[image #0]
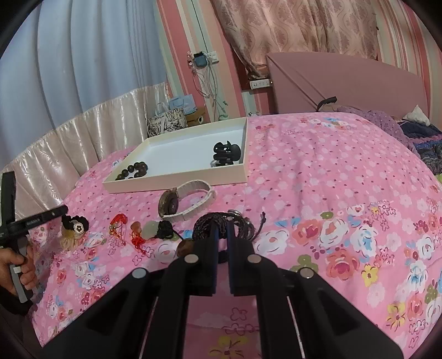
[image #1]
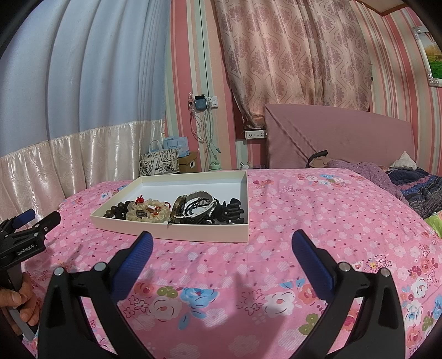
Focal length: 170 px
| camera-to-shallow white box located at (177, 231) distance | 249 mm |
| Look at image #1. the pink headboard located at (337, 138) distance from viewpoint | 1081 mm |
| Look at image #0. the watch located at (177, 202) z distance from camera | 245 mm |
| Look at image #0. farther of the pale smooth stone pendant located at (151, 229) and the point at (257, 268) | The pale smooth stone pendant located at (151, 229) |
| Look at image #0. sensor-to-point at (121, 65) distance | 598 mm |
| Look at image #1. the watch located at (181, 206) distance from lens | 289 mm |
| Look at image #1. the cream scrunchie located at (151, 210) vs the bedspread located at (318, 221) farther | The cream scrunchie |
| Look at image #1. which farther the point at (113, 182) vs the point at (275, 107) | The point at (275, 107) |
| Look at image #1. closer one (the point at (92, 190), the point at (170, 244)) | The point at (170, 244) |
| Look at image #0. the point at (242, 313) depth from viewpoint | 112 mm |
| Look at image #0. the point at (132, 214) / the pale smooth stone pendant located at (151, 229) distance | 71 mm |
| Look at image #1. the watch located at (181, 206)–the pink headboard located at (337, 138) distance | 1316 mm |
